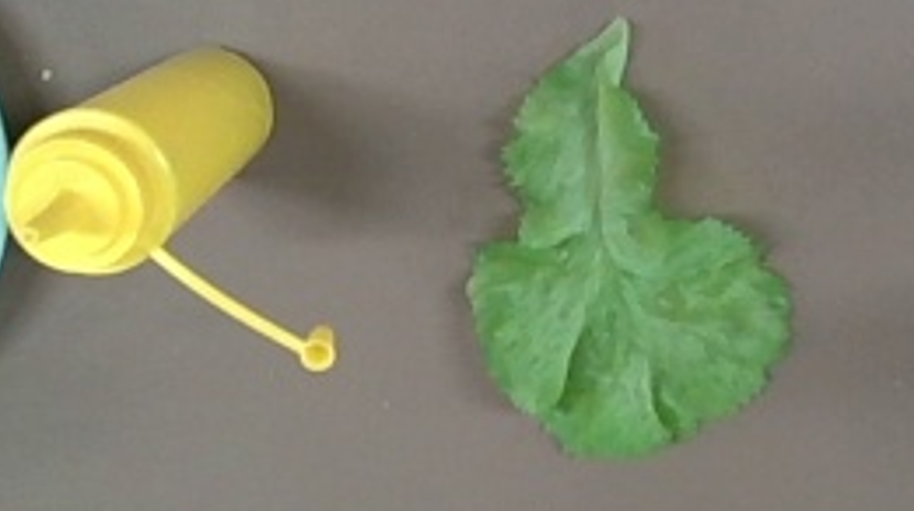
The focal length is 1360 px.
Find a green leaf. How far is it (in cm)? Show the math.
Location: (635, 323)
Edges: (515, 127), (700, 428)
Size in the image = √((700 − 515)² + (428 − 127)²) = 353 px
Physical size ≈ 14.1 cm
Depth = focal length × physical size / size in the image = 1360 × 14.1 / 353 = 54.3 cm
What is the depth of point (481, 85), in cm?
50.8
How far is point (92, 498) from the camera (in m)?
0.547
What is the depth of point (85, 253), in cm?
36.5
